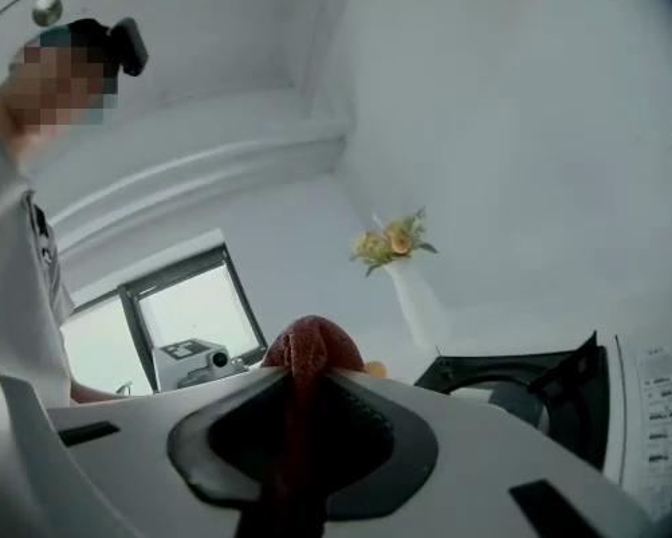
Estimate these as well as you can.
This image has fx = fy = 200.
> depth of the spot at (306, 349)
Reply in plain English.
In camera coordinates, the spot at (306, 349) has a depth of 10.3cm.
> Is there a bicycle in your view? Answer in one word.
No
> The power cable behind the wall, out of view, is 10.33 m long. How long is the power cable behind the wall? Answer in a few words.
10.33 m long
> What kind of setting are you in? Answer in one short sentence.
I'm indoors, in a room with pale walls and a window.
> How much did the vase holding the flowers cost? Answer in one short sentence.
I can't tell the vase's price from this photo.
